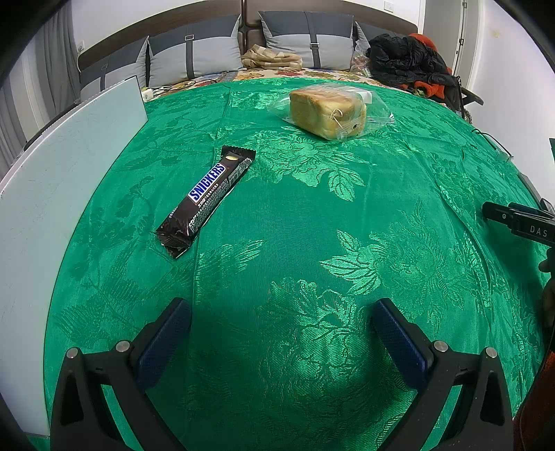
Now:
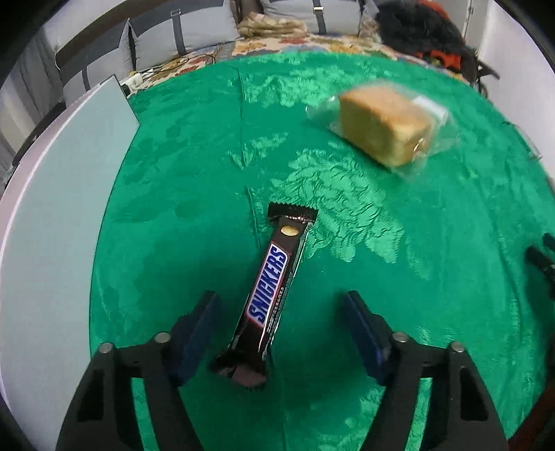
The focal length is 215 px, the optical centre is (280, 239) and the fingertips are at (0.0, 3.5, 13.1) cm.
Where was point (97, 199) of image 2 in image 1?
[102, 161]
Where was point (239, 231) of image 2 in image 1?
[201, 168]
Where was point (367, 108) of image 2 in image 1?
[305, 95]
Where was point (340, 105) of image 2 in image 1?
[290, 99]
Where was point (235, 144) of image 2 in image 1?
[214, 129]
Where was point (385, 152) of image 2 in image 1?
[319, 125]
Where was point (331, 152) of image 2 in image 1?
[281, 132]
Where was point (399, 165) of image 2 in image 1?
[331, 134]
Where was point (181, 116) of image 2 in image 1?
[180, 115]
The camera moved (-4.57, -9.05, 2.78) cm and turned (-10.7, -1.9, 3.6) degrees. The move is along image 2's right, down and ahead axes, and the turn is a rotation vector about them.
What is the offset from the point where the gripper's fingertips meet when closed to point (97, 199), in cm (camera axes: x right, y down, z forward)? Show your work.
Match in image 1: (102, 161)
Lens distortion: too large to triangulate
Depth by eye ~ 15.6 cm
Right of the camera ~ -18.5 cm
Down from the camera ~ -4.0 cm
Offset = (right, down, depth) - fingertips = (-18.5, -4.0, 15.6) - (0.0, 3.5, 13.1) = (-18.5, -7.5, 2.5) cm
Would the fingertips close on that exact spot? no
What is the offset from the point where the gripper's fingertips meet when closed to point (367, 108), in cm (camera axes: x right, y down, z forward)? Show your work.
Match in image 1: (305, 95)
Lens distortion: too large to triangulate
Depth by eye ~ 13.6 cm
Right of the camera ~ 6.9 cm
Down from the camera ~ -10.4 cm
Offset = (right, down, depth) - fingertips = (6.9, -10.4, 13.6) - (0.0, 3.5, 13.1) = (6.9, -13.9, 0.5) cm
Would the fingertips close on that exact spot? no
